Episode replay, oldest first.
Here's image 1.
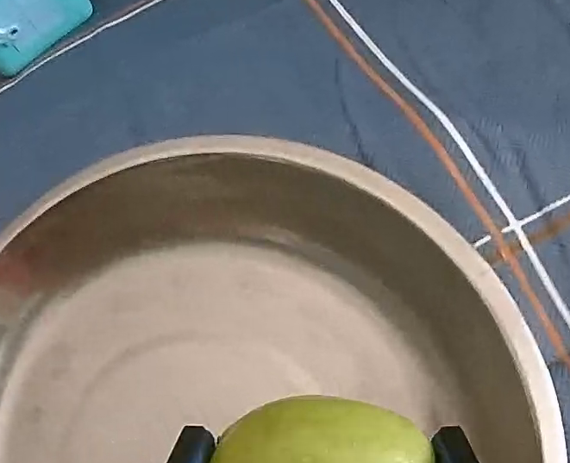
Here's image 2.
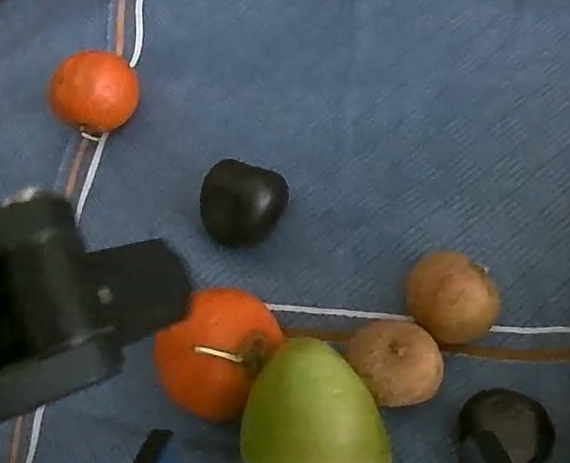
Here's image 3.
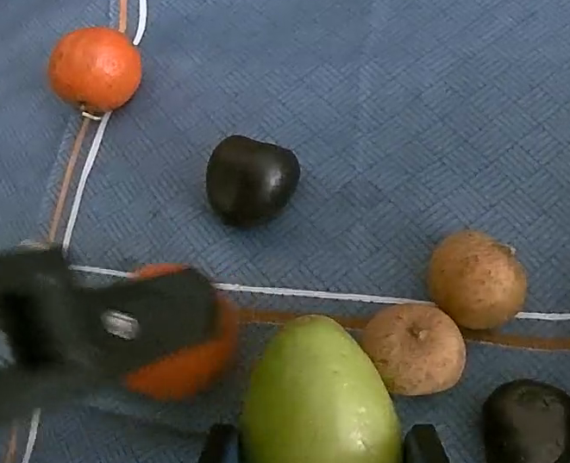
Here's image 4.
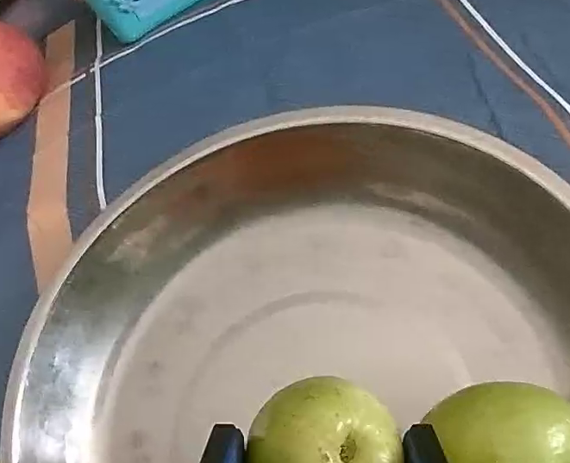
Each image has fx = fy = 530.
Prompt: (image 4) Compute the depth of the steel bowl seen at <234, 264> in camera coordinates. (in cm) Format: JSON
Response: {"value_cm": 21.3}

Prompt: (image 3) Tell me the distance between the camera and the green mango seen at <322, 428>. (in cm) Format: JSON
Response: {"value_cm": 10.2}

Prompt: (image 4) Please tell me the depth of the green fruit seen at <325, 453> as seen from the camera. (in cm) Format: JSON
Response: {"value_cm": 10.3}

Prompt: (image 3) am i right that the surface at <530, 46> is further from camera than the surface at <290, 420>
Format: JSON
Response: {"value": true}

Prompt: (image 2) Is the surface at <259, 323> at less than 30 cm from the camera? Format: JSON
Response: {"value": true}

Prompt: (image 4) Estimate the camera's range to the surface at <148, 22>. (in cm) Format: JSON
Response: {"value_cm": 30.8}

